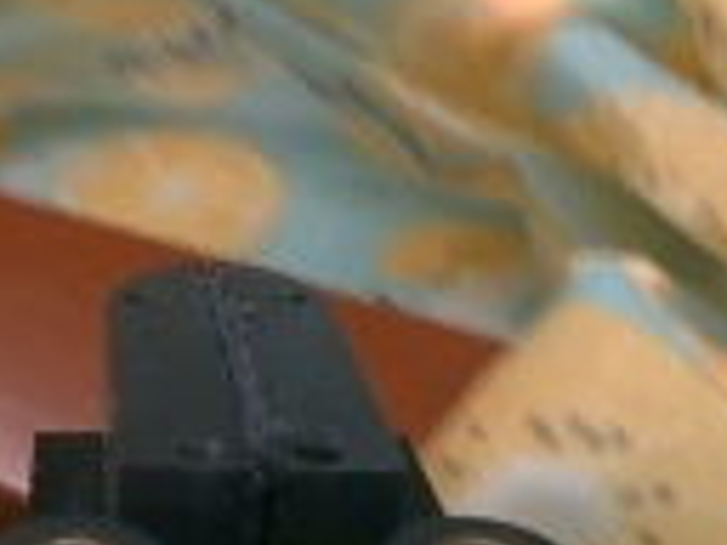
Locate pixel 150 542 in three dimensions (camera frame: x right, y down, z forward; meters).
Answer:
(-0.013, 0.016, 0.072)

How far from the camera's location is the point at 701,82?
0.572 feet

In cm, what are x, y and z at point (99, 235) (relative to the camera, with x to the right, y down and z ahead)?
(-3.9, -0.5, 17.9)

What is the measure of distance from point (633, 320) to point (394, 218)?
0.128 meters

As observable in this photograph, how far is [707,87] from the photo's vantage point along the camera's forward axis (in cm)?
17.3

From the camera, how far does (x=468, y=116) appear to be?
19.5cm

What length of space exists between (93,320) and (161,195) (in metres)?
0.098

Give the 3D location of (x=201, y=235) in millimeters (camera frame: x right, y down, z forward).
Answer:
(-34, -8, 254)

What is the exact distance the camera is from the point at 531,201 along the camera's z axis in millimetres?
191

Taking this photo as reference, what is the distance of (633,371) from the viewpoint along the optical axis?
0.129 metres

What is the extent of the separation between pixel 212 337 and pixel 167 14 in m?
0.166

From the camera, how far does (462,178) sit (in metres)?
0.206

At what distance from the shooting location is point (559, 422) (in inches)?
4.98

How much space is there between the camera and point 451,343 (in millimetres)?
165

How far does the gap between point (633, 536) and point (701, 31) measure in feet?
0.250

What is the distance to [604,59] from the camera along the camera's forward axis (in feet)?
0.563
